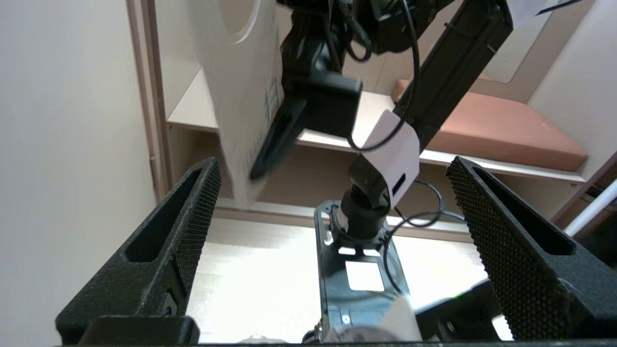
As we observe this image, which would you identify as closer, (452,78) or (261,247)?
(452,78)

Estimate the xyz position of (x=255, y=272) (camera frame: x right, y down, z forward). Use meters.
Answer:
(-0.195, 0.337, 1.097)

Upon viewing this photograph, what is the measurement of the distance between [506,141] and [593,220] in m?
0.481

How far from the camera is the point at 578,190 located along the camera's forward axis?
1.166 metres

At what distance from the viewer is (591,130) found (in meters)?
1.141

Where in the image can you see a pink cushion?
[506, 130]

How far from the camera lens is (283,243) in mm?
1222

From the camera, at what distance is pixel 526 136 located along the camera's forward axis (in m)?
1.141

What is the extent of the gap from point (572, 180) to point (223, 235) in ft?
4.295

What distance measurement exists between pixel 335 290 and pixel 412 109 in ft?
0.950

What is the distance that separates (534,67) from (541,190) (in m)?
0.523

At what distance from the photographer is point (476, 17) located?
0.412 m

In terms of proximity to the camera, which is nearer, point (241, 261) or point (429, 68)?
point (429, 68)

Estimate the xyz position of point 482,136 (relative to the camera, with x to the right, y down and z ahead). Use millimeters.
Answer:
(587, -137, 1063)

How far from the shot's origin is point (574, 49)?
1229mm

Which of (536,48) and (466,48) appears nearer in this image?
(466,48)

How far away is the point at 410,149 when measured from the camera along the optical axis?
46.1 centimetres

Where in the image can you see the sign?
(241, 97)

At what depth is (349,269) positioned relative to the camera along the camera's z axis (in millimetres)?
499
